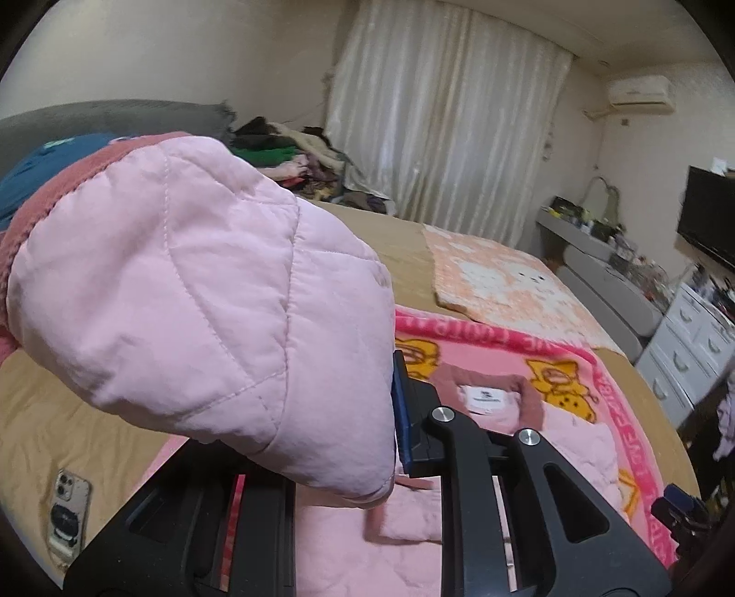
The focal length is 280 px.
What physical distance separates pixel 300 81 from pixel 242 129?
0.999 meters

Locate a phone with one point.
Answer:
[69, 515]

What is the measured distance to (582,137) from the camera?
1.997 metres

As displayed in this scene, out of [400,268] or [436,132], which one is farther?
[436,132]

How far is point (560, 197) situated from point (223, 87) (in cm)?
330.2

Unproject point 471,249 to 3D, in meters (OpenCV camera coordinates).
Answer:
(0.543, -0.226, 1.391)

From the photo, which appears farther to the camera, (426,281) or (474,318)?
(426,281)

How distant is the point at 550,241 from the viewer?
8.114 ft

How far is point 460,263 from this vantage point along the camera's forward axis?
45.59 inches

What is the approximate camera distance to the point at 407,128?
2.243 metres

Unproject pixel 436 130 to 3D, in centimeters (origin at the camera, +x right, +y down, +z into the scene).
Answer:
(63.1, -146.7, 221.3)

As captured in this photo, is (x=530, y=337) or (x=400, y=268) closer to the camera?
(x=530, y=337)

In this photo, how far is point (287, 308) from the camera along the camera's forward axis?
0.220 ft

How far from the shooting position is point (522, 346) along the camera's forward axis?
0.628 metres

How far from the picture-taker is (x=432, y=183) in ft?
8.051

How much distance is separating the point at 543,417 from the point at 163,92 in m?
2.192

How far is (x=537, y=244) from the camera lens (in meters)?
2.645

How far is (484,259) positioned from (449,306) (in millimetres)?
629
